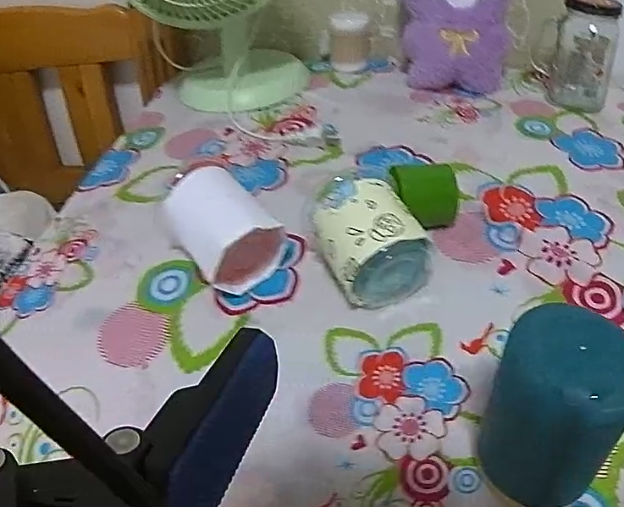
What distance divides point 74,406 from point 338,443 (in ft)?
0.580

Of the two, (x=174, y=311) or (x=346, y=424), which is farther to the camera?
(x=174, y=311)

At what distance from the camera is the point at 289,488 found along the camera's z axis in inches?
10.46

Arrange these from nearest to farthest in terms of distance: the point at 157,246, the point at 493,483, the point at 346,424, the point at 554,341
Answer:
the point at 554,341 → the point at 493,483 → the point at 346,424 → the point at 157,246

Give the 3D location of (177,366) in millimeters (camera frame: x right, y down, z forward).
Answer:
(-93, 75, 336)

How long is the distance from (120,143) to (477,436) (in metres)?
0.490

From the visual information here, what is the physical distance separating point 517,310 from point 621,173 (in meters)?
0.237

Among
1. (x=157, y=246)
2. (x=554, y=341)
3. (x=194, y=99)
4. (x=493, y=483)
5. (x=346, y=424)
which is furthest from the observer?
(x=194, y=99)

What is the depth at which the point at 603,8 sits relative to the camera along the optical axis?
18.64 inches

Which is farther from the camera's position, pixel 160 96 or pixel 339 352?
pixel 160 96

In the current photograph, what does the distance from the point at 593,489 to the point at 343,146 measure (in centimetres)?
40.0

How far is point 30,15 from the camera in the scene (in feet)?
2.294

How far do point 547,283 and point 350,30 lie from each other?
1.473 feet

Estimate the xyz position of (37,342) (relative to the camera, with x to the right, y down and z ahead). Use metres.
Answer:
(-0.214, 0.071, 0.356)

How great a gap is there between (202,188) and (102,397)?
0.531 feet

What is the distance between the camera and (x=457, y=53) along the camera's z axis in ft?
1.900

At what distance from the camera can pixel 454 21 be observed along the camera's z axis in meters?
0.564

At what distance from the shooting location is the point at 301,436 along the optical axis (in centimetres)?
29.0

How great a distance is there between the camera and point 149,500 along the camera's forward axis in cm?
7.1

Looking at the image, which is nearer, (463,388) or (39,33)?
(463,388)

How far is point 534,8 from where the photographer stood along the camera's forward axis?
0.621 m

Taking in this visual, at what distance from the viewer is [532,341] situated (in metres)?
0.191

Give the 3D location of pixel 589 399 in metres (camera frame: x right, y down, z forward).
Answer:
(0.099, 0.057, 0.168)
